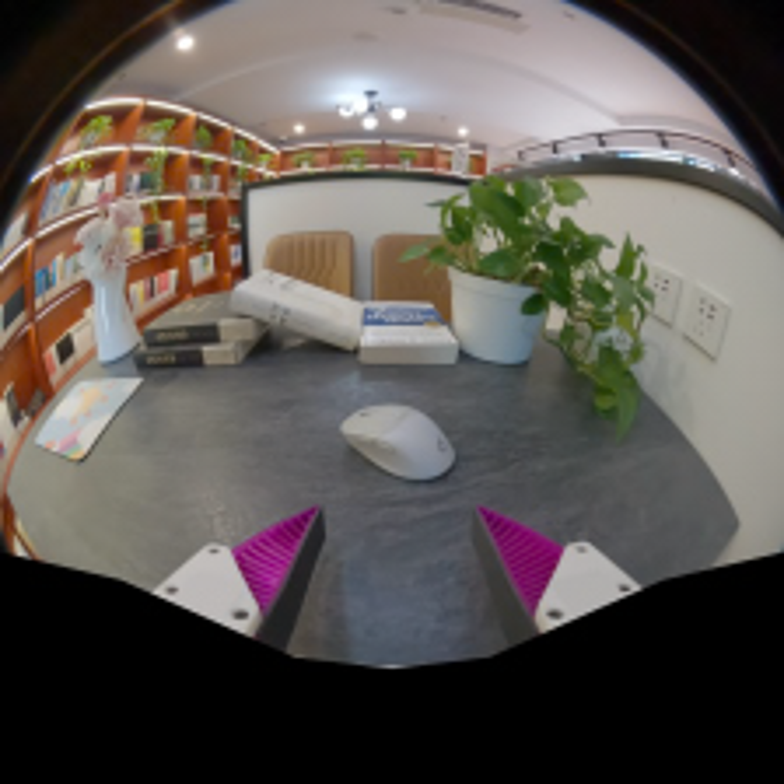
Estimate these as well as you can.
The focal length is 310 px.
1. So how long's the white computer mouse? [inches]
Approx. 4 inches.
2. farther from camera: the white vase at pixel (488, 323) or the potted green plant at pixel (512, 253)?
The white vase.
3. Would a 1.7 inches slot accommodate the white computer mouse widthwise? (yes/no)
No.
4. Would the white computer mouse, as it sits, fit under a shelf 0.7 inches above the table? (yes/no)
No.
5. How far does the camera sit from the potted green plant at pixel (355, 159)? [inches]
Approx. 138 inches.
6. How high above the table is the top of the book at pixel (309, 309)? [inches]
Approx. 4 inches.
